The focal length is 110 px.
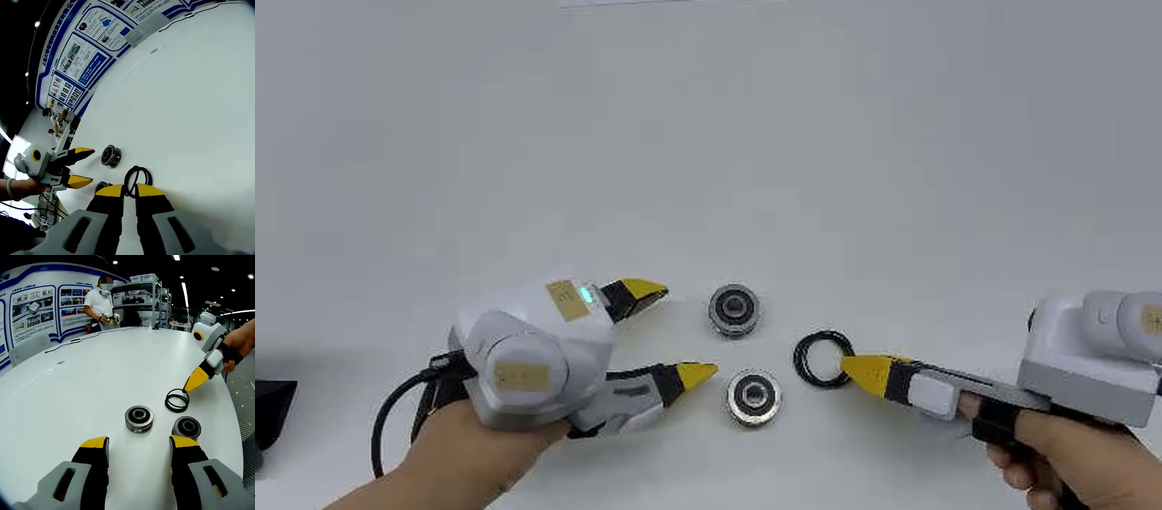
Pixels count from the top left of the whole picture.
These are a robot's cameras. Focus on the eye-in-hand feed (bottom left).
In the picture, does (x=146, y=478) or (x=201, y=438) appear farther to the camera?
(x=201, y=438)

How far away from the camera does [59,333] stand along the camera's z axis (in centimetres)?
181.1

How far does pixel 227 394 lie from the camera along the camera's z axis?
0.652 ft

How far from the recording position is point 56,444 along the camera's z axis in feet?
0.421

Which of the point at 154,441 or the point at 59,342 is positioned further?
the point at 59,342

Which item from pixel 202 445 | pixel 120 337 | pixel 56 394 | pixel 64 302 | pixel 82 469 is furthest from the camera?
pixel 64 302

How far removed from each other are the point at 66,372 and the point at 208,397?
414 millimetres

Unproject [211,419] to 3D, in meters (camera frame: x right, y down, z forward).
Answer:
(0.148, 0.066, 0.152)

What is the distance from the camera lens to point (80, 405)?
20.4cm

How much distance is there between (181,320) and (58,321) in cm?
490.3

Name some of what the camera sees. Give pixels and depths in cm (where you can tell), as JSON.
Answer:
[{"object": "person", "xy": [98, 304], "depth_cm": 116.6}, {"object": "black rubber ring", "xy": [176, 400]}]

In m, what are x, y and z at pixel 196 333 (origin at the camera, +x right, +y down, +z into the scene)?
(0.156, -0.114, 0.204)

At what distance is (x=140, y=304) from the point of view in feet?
6.458

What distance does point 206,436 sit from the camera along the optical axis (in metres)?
0.127

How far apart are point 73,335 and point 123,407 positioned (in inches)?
99.51

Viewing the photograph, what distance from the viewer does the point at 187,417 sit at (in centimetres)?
14.5

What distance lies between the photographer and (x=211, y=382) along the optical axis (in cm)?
25.1

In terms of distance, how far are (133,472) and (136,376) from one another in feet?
0.727
